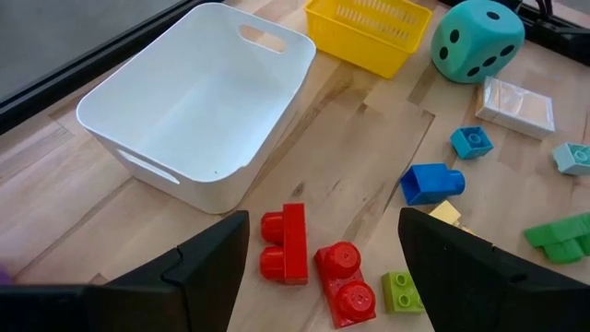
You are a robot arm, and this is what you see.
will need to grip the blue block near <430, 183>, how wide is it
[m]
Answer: 0.040 metres
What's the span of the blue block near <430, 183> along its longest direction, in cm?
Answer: 6.1 centimetres
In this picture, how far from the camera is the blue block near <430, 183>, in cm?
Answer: 29.2 centimetres
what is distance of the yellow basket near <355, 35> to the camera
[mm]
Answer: 374 millimetres
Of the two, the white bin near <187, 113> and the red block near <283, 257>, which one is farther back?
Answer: the white bin
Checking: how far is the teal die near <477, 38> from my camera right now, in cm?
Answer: 36.8 centimetres
